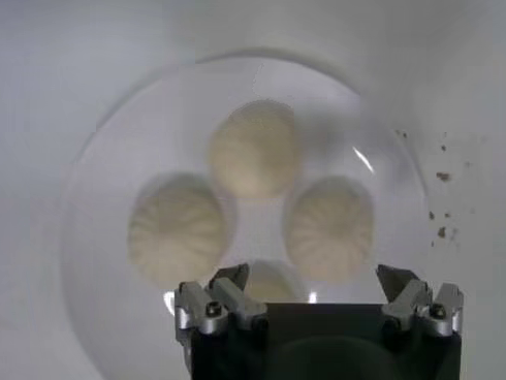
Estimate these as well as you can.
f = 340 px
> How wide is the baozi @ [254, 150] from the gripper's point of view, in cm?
8.1 cm
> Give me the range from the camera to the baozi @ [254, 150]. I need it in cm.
30.3 cm
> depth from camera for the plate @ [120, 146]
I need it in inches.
10.9 in
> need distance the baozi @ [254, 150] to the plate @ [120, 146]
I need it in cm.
11.0 cm
